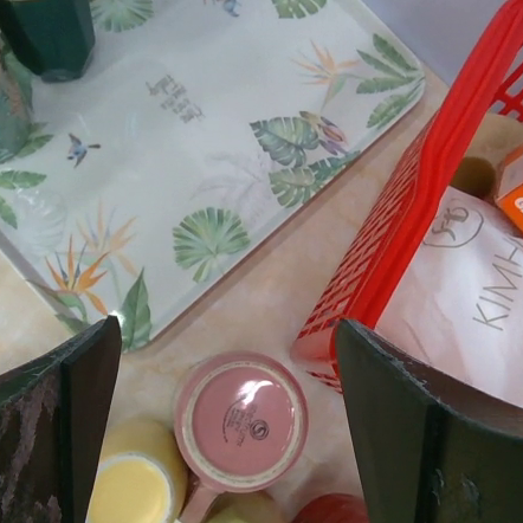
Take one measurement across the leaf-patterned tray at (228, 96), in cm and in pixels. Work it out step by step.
Real size ≈ 26.6 cm
Edge pixels: (97, 26), (273, 229)
Apparent size = √((273 − 97)² + (229 − 26)²) = 269 px
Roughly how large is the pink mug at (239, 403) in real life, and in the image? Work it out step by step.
Real size ≈ 8.5 cm
Edge pixels: (236, 351), (245, 492)
Apparent size = √((245 − 236)² + (492 − 351)²) = 141 px
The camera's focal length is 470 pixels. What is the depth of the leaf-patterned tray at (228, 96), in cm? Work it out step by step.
Depth = focal length × real size / apparent size = 470 × 26.6 / 269 = 46.5 cm
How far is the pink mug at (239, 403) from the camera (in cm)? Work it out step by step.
Depth = focal length × real size / apparent size = 470 × 8.5 / 141 = 28.3 cm
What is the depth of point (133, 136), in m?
0.43
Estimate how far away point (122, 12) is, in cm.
46.3
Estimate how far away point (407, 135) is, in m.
0.49
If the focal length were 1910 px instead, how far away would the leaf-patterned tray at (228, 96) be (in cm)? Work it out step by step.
Depth = focal length × real size / apparent size = 1910 × 26.6 / 269 = 188.9 cm
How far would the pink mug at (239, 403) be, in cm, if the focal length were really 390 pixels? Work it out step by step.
Depth = focal length × real size / apparent size = 390 × 8.5 / 141 = 23.5 cm
